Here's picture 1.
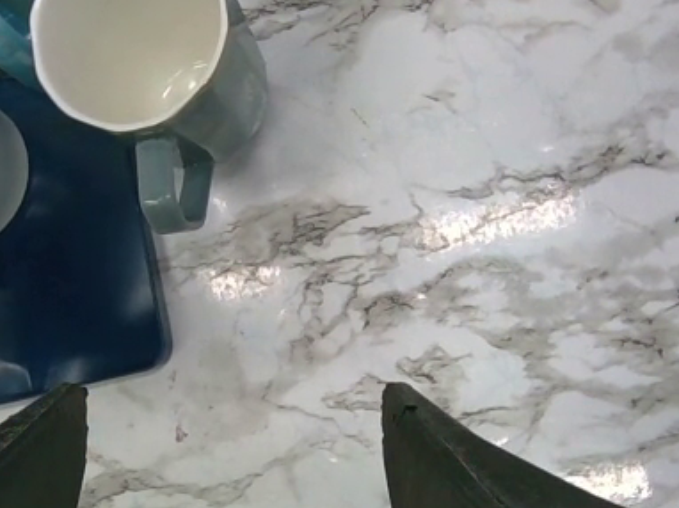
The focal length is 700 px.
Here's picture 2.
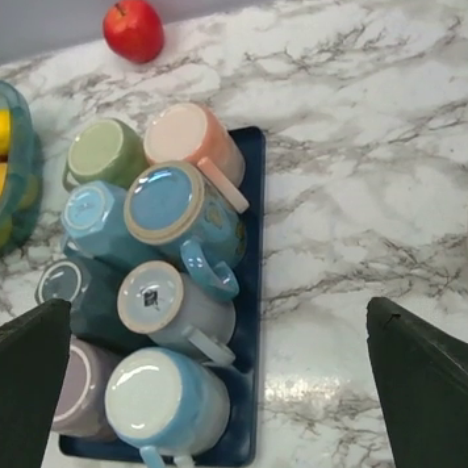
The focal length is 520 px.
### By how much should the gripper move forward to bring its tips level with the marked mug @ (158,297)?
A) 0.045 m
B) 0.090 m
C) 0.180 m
C)

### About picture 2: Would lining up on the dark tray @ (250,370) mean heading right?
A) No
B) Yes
B)

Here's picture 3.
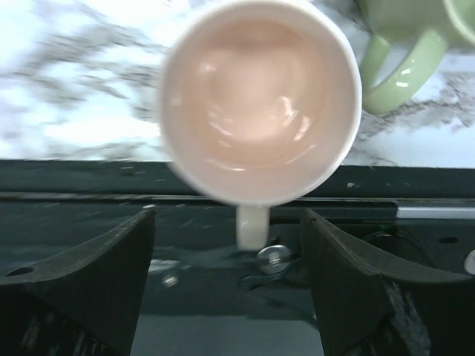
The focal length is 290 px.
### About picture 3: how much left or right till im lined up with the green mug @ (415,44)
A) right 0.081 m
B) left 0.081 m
A)

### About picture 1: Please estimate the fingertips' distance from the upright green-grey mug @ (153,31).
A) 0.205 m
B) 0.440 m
A)

